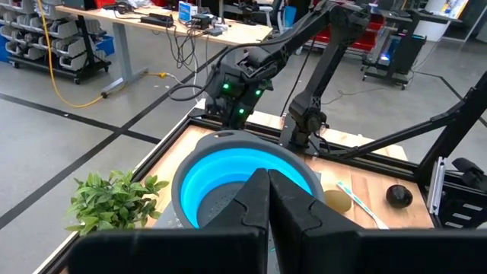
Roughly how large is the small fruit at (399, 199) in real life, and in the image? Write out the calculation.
True size ≈ 5.7 cm
Opposite edges: (399, 185), (399, 208)
Size in pixels = 208 − 185 = 23 px
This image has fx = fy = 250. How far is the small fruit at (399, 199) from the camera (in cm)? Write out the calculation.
Depth = focal length × true size / size in pixels = 250 × 5.7 / 23 = 62.0 cm
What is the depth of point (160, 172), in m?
0.631
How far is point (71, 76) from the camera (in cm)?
265.8
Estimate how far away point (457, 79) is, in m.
4.073
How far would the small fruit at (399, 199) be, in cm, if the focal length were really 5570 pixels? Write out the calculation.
Depth = focal length × true size / size in pixels = 5570 × 5.7 / 23 = 1380.4 cm
